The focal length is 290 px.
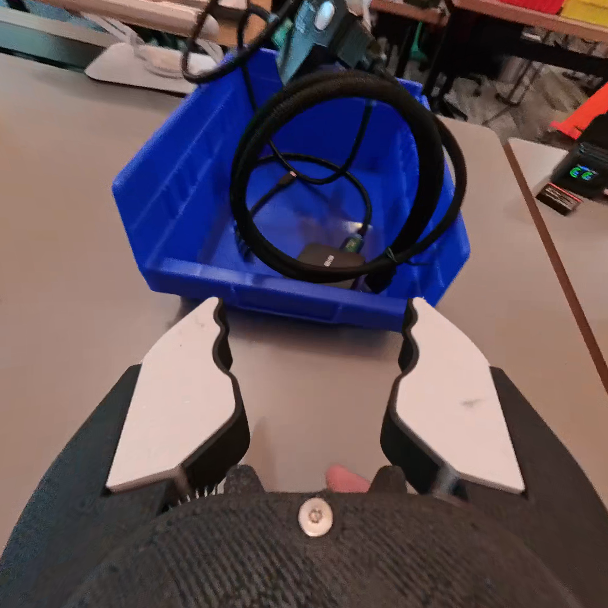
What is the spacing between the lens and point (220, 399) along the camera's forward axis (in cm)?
7.6

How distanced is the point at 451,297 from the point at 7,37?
79.0cm

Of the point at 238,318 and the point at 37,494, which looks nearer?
the point at 37,494

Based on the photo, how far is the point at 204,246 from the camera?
11.28 inches

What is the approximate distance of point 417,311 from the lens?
11.1 cm

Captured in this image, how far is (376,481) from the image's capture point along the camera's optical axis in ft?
0.186

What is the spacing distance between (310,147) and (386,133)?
0.098 metres

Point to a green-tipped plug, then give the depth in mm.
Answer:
(353, 242), 285 mm

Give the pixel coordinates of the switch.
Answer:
[330,260]

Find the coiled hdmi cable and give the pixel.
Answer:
(347,179)

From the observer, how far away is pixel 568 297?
313mm

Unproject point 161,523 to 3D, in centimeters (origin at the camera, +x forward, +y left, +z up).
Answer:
(4.8, 2.4, -3.7)

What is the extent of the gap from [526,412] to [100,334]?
0.261 meters

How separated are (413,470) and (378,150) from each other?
0.394 metres

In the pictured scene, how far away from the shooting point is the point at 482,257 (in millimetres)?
332

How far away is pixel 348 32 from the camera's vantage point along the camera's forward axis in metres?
0.186

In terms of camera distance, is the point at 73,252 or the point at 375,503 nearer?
the point at 375,503

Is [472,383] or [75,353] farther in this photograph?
[75,353]

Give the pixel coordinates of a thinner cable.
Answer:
(306, 163)

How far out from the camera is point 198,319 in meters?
0.109

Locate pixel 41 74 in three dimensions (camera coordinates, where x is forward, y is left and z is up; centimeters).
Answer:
(45.0, 37.9, 33.1)

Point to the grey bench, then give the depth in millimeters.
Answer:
(63, 232), 279 millimeters
